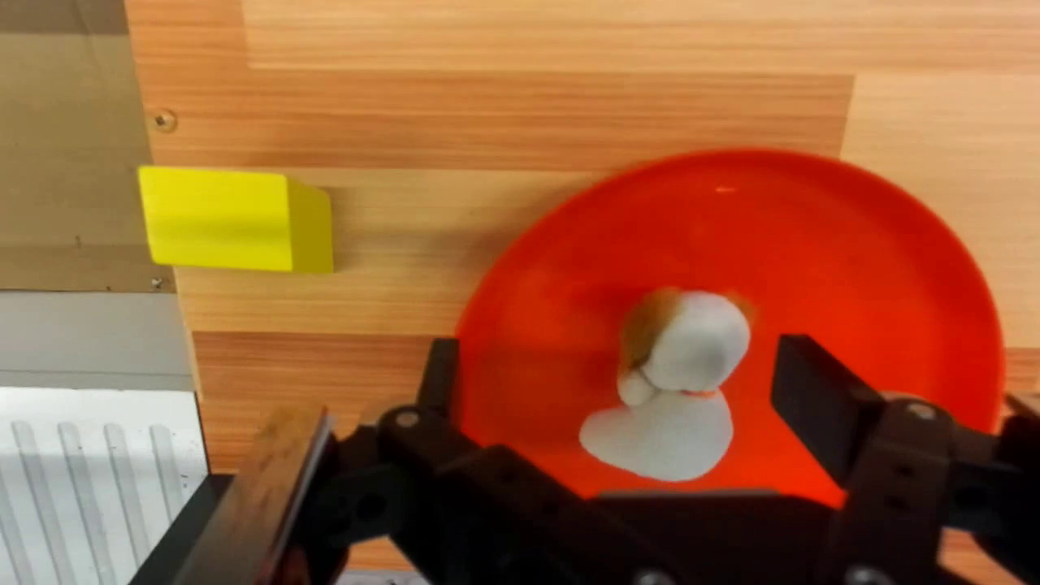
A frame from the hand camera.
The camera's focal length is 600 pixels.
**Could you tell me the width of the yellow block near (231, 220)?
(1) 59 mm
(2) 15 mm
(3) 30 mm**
(3) 30 mm

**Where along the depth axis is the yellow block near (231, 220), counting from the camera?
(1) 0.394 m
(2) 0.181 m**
(2) 0.181 m

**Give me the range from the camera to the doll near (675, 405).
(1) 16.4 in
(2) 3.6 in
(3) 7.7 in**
(3) 7.7 in

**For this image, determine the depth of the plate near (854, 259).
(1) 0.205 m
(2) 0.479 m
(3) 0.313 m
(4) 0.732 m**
(1) 0.205 m

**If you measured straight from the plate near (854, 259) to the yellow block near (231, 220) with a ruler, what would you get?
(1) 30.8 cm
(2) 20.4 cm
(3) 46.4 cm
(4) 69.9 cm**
(2) 20.4 cm

